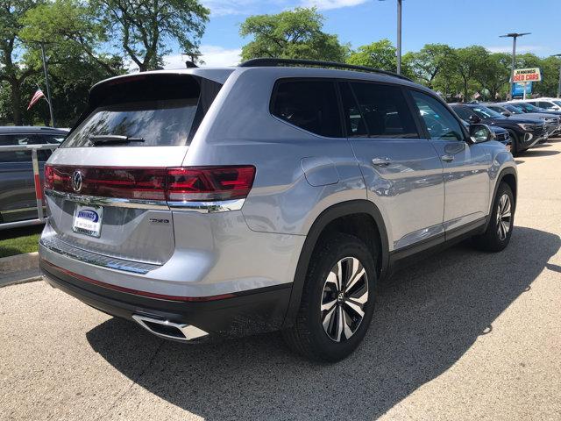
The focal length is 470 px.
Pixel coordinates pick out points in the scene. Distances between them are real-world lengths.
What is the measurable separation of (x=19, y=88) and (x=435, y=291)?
160 feet

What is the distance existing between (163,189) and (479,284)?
10.7 feet

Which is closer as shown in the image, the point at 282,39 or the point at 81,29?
the point at 81,29

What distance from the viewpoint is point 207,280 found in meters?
2.32

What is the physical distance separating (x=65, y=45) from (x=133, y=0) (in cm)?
766

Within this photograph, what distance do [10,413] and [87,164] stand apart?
1454mm

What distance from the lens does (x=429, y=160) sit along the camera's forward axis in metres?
3.79

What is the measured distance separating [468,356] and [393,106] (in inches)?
76.3

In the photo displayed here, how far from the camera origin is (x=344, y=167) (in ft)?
9.66

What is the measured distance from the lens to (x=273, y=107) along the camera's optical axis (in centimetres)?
274

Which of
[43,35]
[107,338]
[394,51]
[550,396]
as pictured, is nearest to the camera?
[550,396]

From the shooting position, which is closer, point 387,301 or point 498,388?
point 498,388

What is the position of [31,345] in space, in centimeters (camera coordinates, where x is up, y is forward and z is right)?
(-97, 343, -180)

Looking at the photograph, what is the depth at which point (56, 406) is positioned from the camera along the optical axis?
8.82 ft

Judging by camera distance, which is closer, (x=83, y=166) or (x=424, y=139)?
(x=83, y=166)

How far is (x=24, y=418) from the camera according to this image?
2594 mm

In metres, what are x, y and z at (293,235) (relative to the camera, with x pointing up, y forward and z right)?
(-0.14, 2.57, 0.07)

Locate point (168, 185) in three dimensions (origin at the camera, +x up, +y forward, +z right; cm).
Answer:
(12, 234, -55)

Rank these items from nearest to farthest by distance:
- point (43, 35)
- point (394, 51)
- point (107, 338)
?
point (107, 338) < point (43, 35) < point (394, 51)

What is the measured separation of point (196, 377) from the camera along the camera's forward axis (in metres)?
2.94

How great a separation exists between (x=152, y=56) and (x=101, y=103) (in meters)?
42.2

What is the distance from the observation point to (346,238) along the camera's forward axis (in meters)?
3.01

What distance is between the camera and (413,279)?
15.0ft
